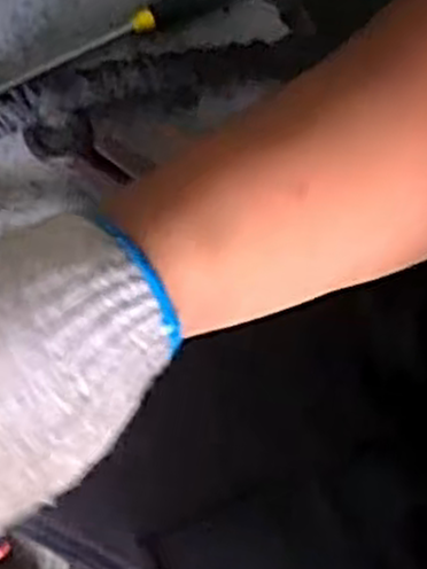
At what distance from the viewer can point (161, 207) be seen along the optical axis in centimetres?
28.3

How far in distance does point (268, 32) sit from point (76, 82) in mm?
218

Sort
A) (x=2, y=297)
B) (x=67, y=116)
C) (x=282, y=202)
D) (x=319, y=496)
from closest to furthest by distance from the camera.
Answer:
(x=2, y=297), (x=282, y=202), (x=319, y=496), (x=67, y=116)

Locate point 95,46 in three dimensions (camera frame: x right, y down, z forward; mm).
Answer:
(-119, -241, 918)

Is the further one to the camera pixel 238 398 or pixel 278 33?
pixel 278 33

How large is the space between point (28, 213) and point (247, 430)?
499mm

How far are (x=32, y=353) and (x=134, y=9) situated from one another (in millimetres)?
790

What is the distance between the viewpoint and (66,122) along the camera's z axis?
35.80 inches

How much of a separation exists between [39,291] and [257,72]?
72.0 centimetres

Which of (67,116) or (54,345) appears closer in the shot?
(54,345)

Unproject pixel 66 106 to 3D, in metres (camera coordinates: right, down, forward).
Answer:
(-0.146, -0.177, 0.901)

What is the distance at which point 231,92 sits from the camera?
92.0 centimetres

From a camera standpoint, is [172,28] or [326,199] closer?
[326,199]

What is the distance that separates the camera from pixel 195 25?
37.66 inches

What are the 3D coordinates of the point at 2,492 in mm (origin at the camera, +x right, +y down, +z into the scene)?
(-55, 54, 240)

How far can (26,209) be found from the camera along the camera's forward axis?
0.901m

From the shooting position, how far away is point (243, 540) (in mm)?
463

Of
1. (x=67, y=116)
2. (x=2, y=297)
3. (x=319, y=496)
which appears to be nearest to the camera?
(x=2, y=297)

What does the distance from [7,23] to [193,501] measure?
2.137 feet

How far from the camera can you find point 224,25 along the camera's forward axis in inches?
38.02

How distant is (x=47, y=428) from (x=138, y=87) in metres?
0.698

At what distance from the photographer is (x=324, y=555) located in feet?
1.478

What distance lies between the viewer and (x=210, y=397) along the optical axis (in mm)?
466
